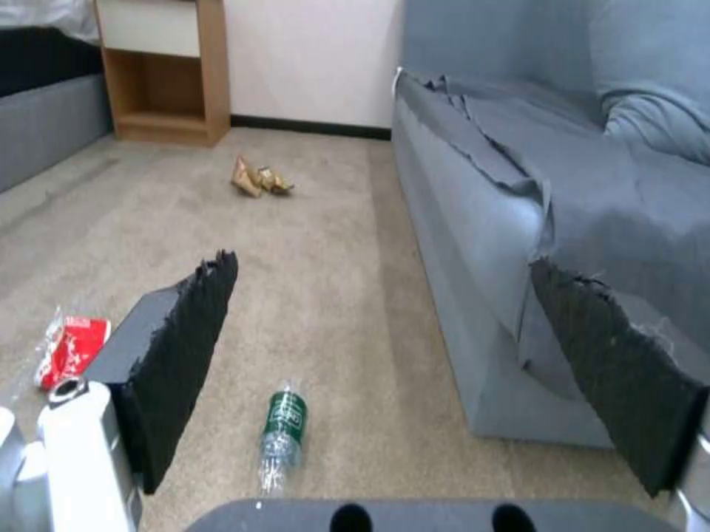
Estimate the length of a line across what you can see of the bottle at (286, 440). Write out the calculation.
True span ≈ 5.5 cm
Opposite edges: (261, 437), (301, 442)
Apparent span = √((301 − 261)² + (442 − 437)²) = 40 px
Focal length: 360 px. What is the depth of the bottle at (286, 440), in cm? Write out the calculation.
Depth = focal length × true span / apparent span = 360 × 5.5 / 40 = 49.5 cm
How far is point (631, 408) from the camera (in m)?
0.08
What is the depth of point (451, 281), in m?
0.70
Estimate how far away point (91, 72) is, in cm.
150.6
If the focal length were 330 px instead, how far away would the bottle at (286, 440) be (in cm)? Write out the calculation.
Depth = focal length × true span / apparent span = 330 × 5.5 / 40 = 45.4 cm
